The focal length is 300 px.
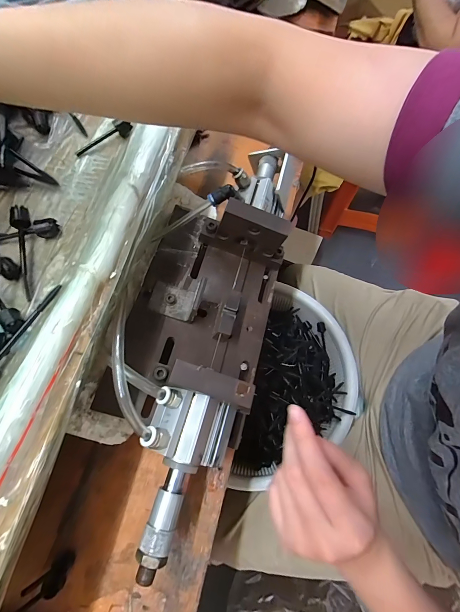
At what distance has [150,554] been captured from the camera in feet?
0.72

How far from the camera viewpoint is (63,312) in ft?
0.69

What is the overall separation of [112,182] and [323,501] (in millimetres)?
305

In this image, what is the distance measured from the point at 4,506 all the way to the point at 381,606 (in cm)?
28.0

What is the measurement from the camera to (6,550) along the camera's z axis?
17.4 cm

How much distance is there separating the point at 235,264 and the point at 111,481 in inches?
10.61

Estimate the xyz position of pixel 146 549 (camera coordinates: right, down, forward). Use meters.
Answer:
(-0.062, 0.181, 0.221)

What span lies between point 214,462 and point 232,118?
0.27 metres

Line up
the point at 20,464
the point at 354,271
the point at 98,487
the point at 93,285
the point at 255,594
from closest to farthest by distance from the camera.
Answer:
the point at 20,464 < the point at 93,285 < the point at 98,487 < the point at 255,594 < the point at 354,271

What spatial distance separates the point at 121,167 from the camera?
0.906 feet

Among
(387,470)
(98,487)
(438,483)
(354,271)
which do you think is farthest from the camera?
(354,271)

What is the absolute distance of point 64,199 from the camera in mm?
280

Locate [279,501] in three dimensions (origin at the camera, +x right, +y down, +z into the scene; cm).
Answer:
(3.7, 14.5, 22.0)

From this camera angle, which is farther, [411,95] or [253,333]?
[253,333]

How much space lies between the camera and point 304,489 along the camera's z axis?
20.0cm

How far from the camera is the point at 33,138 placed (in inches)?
12.34

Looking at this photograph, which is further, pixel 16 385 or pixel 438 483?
pixel 438 483

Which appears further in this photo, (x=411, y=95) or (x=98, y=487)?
(x=98, y=487)

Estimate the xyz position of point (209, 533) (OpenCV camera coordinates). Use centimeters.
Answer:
(-1.9, 21.7, 28.4)

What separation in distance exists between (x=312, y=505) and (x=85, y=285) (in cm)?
21.9

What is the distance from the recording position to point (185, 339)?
31.8 centimetres

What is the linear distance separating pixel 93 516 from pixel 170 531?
115mm

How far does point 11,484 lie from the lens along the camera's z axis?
0.18 metres
